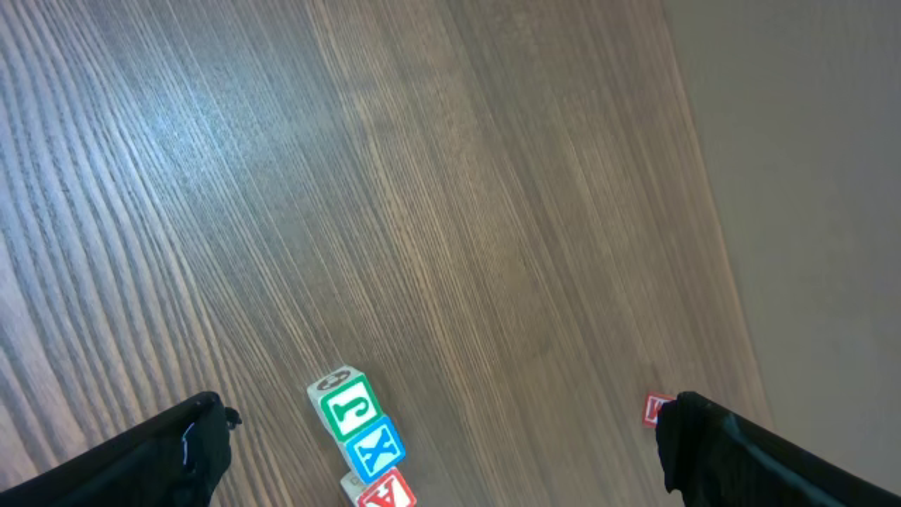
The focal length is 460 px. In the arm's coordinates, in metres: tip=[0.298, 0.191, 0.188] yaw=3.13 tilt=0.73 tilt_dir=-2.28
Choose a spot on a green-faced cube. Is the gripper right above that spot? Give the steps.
Green-faced cube: at (342, 396)
Going straight down, the gripper lands at: (279, 333)
Offset right in the picture ≈ 0.030 m
Offset up in the picture ≈ -0.034 m
Picture right, in the arm's axes = (cos(yaw), sin(yaw)) = (cos(3.13), sin(3.13)) = (-1.000, 0.012)
Picture up, in the arm's axes = (-sin(yaw), cos(yaw)) = (-0.012, -1.000)
Move = offset right · picture right + offset up · picture up = 0.030 · (-1.000, 0.012) + (-0.034) · (-0.012, -1.000) = (-0.030, 0.034) m
Goal = tip + move = (0.298, 0.191) + (-0.030, 0.034) = (0.268, 0.225) m
Length of the move = √((-0.030)² + 0.034²) = 0.045 m
Lined up (within 0.02 m)? 0.045 ≥ 0.02, so no
